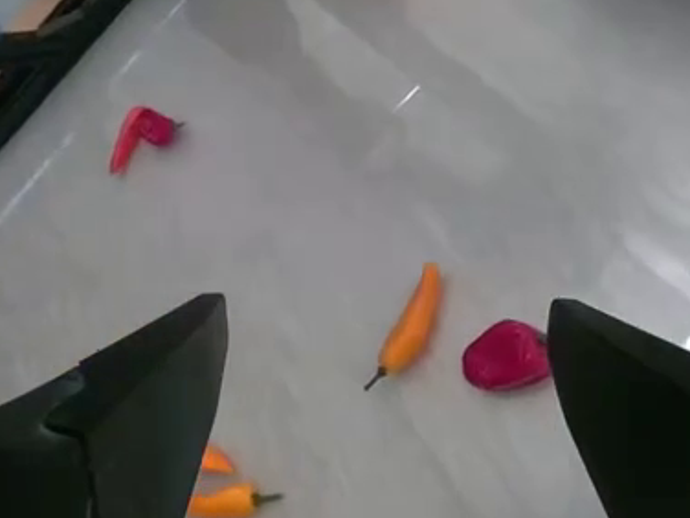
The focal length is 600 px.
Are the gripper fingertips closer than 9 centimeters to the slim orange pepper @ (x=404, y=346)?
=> no
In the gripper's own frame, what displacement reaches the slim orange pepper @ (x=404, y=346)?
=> 2.1 centimeters to the right; 9.8 centimeters down; 14.2 centimeters forward
